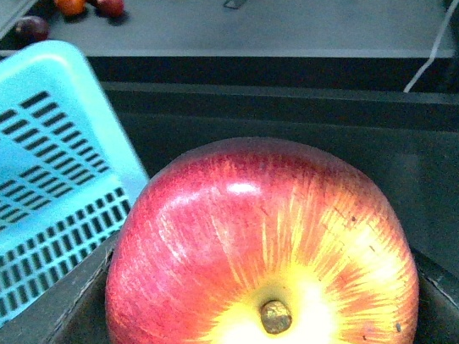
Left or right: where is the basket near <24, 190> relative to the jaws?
left
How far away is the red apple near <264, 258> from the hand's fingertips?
4.1 cm
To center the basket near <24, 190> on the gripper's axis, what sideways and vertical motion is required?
left by 22.4 cm, down by 12.8 cm
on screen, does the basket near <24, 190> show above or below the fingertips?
above
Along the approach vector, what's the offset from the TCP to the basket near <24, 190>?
22.0 cm
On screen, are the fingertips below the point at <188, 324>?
no
